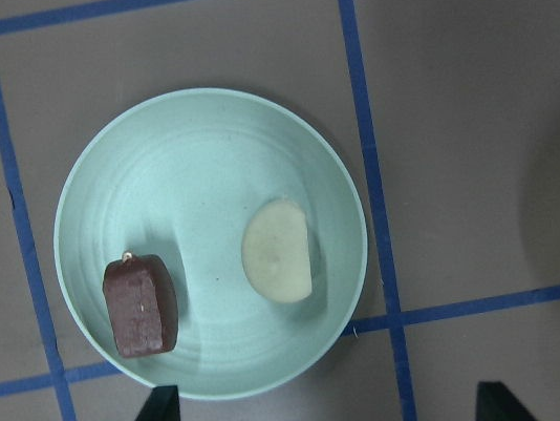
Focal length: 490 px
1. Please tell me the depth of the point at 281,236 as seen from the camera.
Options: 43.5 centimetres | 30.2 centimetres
30.2 centimetres
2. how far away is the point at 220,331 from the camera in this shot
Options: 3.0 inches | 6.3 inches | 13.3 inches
13.3 inches
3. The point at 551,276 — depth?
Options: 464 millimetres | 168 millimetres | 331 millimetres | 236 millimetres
331 millimetres
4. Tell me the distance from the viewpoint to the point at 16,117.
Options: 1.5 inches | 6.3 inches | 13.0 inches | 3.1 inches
13.0 inches
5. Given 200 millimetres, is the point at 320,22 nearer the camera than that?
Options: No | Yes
No
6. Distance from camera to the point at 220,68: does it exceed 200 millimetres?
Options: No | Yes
Yes
